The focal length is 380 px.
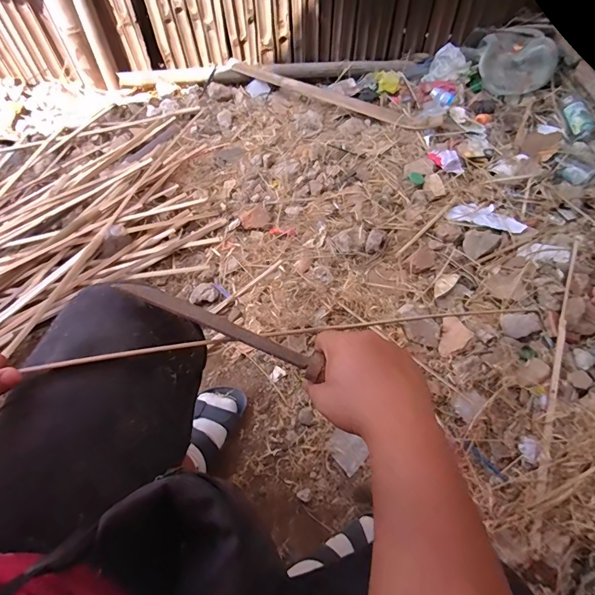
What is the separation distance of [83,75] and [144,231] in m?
0.664

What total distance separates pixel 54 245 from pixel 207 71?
30.43 inches

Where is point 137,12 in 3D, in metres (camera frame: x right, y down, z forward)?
(-0.482, -0.855, 1.147)

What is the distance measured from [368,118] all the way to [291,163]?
312 millimetres

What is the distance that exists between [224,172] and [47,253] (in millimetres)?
521

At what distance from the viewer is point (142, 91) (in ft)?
4.053

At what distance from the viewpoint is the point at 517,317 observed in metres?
0.835

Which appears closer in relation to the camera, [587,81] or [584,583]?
[584,583]

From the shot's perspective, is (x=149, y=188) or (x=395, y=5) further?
(x=395, y=5)

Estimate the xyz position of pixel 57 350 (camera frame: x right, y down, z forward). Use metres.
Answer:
(-0.243, 0.054, 0.387)

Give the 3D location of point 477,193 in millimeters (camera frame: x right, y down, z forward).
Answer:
(495, -287, 1050)

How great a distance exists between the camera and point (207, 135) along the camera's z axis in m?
1.208

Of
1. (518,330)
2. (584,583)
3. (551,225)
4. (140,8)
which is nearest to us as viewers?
(584,583)

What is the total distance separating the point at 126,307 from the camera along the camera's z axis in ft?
1.338

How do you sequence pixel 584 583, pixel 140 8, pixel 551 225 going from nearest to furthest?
1. pixel 584 583
2. pixel 551 225
3. pixel 140 8

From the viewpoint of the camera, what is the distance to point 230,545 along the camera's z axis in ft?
0.969

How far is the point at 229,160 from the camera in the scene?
116.1 cm

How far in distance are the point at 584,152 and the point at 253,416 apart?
3.749ft

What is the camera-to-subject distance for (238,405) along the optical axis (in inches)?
30.59

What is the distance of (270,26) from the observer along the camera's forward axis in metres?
1.226

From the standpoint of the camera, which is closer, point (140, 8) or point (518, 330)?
point (518, 330)

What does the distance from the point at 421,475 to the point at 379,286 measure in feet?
2.138

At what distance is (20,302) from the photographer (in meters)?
0.893
